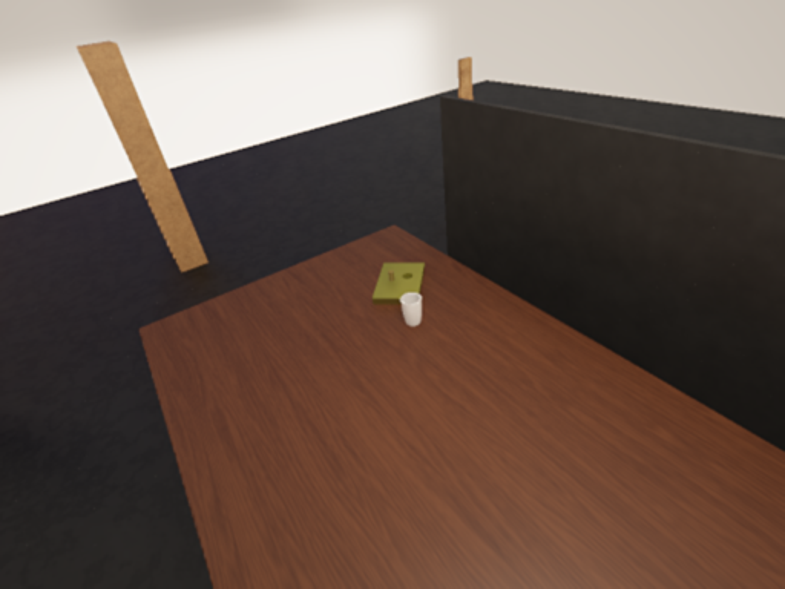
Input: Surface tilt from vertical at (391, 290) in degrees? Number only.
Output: 89
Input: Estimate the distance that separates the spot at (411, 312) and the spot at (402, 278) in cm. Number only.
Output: 20.1
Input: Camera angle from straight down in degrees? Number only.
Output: 55
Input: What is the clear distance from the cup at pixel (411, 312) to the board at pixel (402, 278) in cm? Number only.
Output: 4.9
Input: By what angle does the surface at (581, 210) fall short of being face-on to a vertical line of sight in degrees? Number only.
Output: 90
